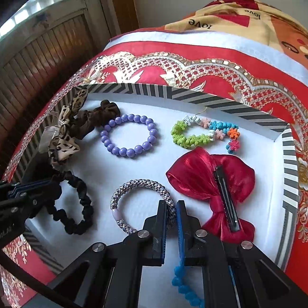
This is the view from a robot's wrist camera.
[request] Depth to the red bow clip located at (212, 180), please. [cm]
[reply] 11.3 centimetres.
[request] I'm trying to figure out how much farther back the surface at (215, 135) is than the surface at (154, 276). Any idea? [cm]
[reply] Roughly 5.4 centimetres farther from the camera.
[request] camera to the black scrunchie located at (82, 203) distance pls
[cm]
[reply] About 13.0 centimetres from the camera.
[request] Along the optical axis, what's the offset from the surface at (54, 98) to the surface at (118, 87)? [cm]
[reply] About -10.4 centimetres.
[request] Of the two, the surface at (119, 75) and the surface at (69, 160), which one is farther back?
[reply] It's the surface at (119, 75).
